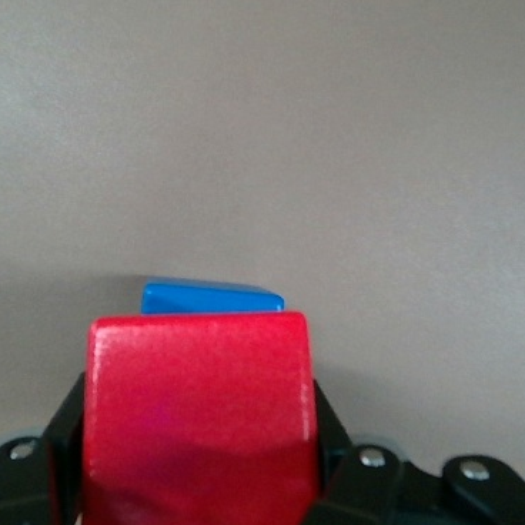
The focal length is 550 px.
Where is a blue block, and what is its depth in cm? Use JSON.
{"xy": [167, 296], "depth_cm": 18.8}
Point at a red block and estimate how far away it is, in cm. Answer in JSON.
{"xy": [201, 431], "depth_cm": 12.7}
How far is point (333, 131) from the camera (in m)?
0.249
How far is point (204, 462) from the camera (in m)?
0.127
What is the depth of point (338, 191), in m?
0.247
